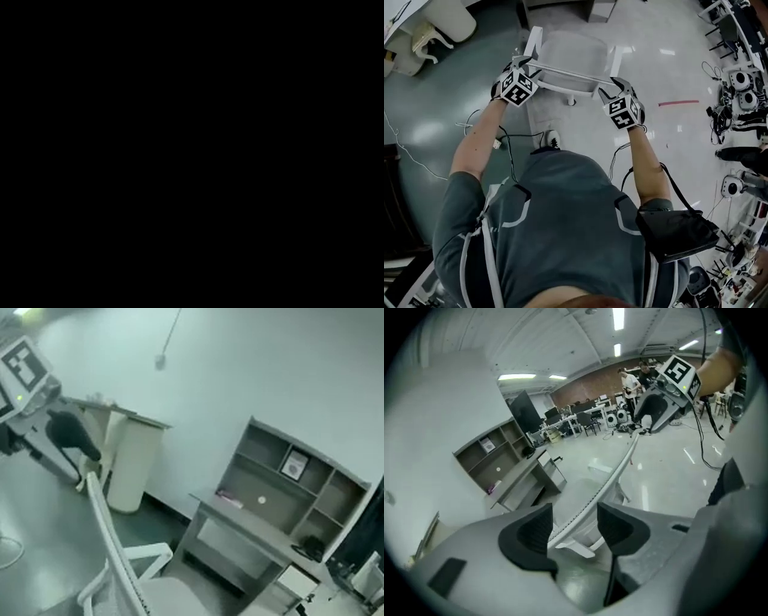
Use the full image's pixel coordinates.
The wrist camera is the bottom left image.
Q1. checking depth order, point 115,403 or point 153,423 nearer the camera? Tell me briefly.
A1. Point 153,423 is in front.

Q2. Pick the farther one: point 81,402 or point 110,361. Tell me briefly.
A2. I'd go with point 110,361.

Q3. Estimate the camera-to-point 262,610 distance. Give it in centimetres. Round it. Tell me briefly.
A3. Estimated at 89cm.

